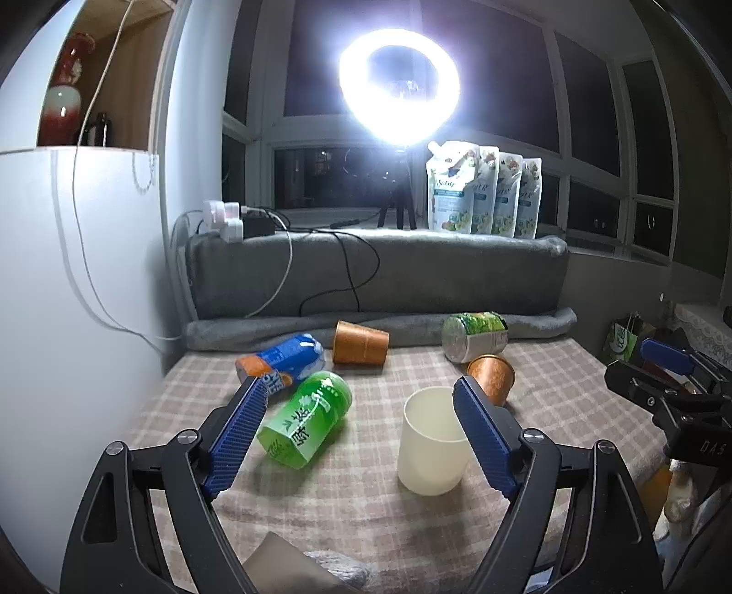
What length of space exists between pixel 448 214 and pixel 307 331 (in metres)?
0.40

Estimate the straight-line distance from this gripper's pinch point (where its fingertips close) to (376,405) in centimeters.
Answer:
25.5

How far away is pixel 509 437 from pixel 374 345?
1.182 feet

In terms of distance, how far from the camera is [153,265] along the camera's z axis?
42.2 cm

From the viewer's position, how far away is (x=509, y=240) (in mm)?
519

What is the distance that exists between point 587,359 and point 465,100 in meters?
1.25

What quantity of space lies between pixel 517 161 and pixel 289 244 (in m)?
0.57

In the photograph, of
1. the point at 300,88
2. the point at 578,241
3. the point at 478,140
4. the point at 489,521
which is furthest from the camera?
the point at 578,241

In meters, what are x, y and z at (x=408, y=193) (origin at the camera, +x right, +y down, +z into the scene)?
(0.099, -0.231, 0.550)

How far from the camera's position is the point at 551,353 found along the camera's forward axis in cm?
46.0

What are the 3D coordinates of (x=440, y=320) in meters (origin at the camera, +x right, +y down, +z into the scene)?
(0.147, 0.030, 0.507)

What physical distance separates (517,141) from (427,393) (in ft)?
4.70

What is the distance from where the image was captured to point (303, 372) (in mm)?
378

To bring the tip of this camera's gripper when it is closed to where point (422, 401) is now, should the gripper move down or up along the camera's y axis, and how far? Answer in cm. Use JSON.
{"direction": "down", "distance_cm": 5.7}

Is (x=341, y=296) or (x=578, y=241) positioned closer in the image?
(x=341, y=296)

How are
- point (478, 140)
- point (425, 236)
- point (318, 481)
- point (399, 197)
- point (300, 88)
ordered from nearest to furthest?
point (318, 481) < point (425, 236) < point (399, 197) < point (300, 88) < point (478, 140)

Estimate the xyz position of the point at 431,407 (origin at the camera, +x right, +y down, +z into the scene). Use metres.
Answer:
(0.068, 0.100, 0.253)

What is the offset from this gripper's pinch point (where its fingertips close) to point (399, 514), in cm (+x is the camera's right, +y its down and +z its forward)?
(3.7, 16.2, 7.7)

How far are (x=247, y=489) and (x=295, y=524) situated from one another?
6.4cm

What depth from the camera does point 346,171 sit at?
1.16 metres

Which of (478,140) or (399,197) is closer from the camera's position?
(399,197)

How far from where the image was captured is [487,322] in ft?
1.41

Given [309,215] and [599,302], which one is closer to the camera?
[599,302]

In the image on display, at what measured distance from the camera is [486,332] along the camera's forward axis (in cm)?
41.9

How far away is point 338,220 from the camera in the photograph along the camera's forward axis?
1204 millimetres

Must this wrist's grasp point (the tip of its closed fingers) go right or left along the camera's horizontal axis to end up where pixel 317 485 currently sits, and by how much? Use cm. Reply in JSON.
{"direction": "left", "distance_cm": 4.4}

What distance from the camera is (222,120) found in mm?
616
